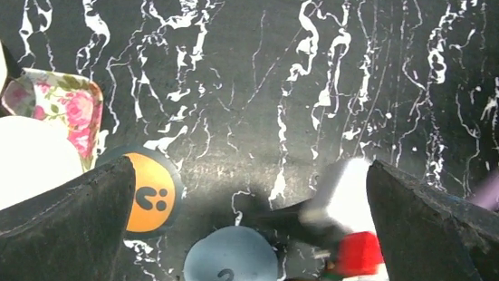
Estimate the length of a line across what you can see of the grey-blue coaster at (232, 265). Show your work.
True size: about 8.9 cm
Edge pixels: (188, 255), (275, 280)
Size in the image = sqrt((275 - 188)^2 + (280 - 255)^2) = 91 px
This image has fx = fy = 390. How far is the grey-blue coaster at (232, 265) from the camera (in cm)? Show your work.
Distance = focal length * true size / size in the image = 390 * 8.9 / 91 = 38.1 cm
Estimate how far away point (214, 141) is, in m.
0.39
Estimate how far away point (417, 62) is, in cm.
46.9
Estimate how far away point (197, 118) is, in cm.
39.0
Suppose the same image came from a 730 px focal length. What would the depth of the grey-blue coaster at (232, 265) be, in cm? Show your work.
Distance = focal length * true size / size in the image = 730 * 8.9 / 91 = 71.4 cm
